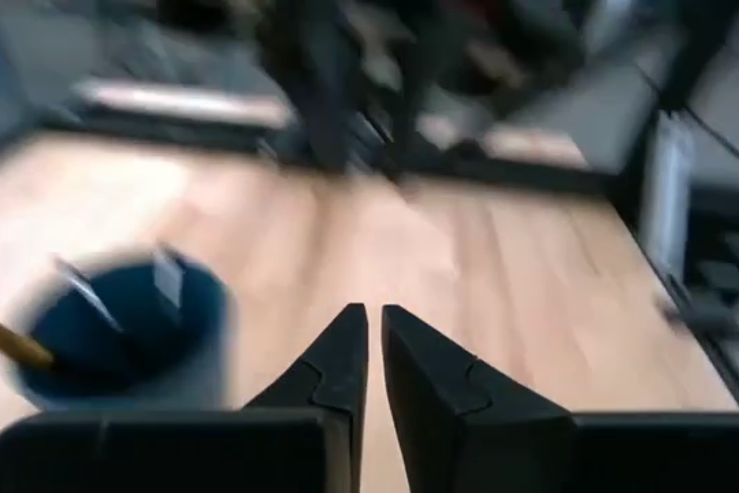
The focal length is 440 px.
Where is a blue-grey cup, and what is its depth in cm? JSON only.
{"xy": [181, 378], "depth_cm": 18.2}
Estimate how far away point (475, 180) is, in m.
0.552
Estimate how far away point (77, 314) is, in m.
0.209
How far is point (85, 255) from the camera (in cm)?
40.7
